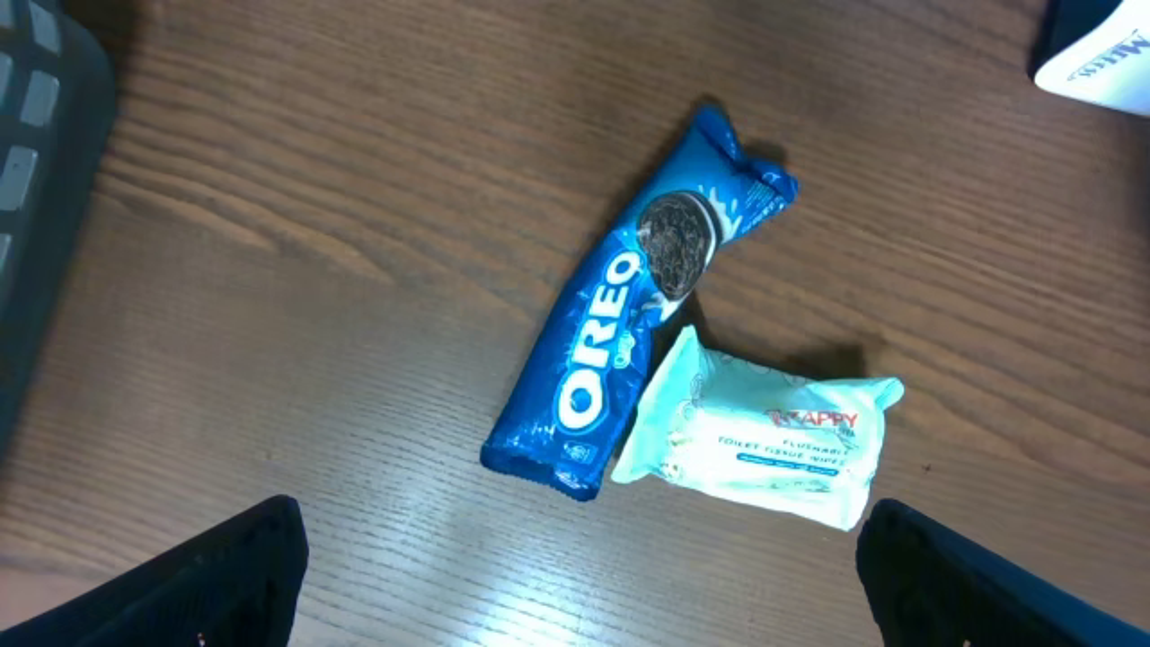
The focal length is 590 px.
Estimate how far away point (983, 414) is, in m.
0.300
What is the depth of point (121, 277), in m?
0.288
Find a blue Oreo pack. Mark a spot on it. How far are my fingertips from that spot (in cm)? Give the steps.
Where the fingertips would meet: at (575, 531), depth ≈ 9.5 cm
Blue Oreo pack: at (716, 189), depth ≈ 26.2 cm
Forward = object depth - fingertip depth = 26.2 - 9.5 = 16.7 cm
Right of the fingertips ≈ 6.1 cm
Down from the fingertips ≈ -9.4 cm
Straight-line distance = √(forward² + right² + down²) = √(16.7² + 6.1² + (-9.4)²) = 20.1 cm
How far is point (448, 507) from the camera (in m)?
0.299
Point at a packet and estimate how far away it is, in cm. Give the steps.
Location: (760, 437)
Opposite edges: (641, 401), (878, 460)
Apparent size = √((878 - 641)² + (460 - 401)²) = 244 px
Physical size ≈ 11.1 cm
Distance = focal length × physical size / apparent size = 590 × 11.1 / 244 = 26.8 cm
